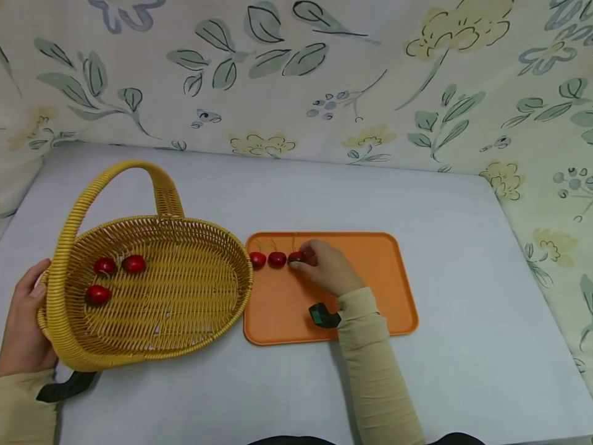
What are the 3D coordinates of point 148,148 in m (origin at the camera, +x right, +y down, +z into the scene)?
(-0.320, -0.178, 0.646)

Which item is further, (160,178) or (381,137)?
(381,137)

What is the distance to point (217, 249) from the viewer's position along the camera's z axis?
1.687 feet

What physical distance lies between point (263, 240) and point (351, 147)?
29.9 centimetres

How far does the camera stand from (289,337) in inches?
18.40

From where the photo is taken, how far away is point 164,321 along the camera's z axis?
1.499 feet

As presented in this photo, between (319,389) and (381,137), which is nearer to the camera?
(319,389)

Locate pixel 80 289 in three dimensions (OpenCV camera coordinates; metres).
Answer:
(-0.329, 0.114, 0.460)

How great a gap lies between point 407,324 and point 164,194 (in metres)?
0.46

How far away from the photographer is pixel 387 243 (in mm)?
572

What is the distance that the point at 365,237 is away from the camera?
1.893 feet

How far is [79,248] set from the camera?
44.4cm

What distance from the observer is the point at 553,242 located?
544mm

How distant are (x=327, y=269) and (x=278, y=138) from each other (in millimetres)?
317

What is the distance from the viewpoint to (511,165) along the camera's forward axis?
0.67 m

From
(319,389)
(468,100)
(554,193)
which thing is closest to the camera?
(319,389)

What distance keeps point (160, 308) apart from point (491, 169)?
82.2 cm

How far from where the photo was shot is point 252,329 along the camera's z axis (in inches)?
18.24

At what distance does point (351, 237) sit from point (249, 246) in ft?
0.65

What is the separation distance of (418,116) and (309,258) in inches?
14.34

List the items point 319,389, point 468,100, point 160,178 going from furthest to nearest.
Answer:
point 468,100 → point 319,389 → point 160,178

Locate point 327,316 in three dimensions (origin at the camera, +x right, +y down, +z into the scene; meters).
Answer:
(0.048, 0.158, 0.433)
